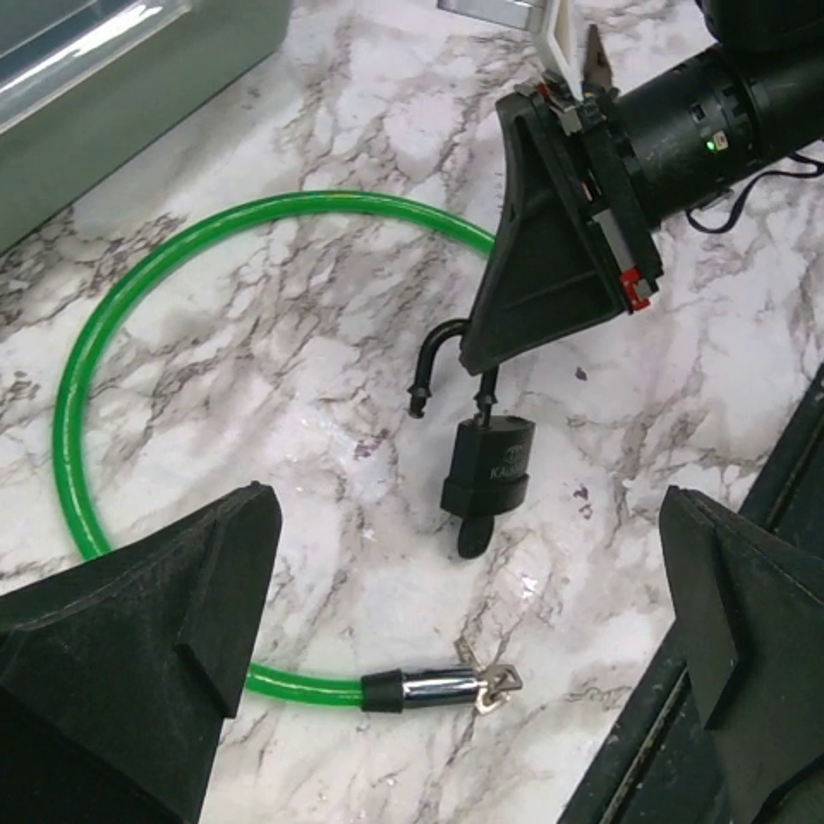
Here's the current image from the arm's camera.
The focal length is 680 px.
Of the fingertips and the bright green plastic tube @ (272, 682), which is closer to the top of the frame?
The fingertips.
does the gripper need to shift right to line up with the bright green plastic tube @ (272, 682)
No.
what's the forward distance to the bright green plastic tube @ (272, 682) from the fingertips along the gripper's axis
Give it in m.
0.027 metres.
